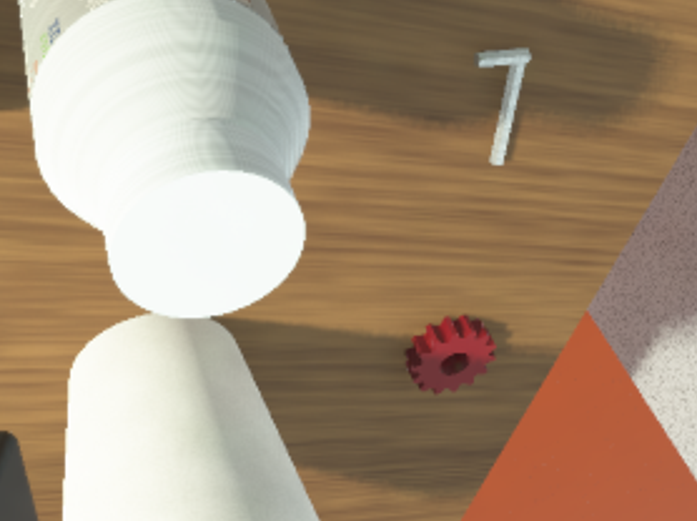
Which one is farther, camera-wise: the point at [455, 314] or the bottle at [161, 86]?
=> The point at [455, 314], by depth.
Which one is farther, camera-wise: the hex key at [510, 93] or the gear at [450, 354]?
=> The gear, by depth.
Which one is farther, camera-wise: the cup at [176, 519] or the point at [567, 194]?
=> The point at [567, 194], by depth.
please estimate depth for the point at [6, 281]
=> Close to 274mm.
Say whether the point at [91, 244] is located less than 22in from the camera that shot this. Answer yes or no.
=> yes
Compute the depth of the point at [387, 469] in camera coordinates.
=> Roughly 390mm.
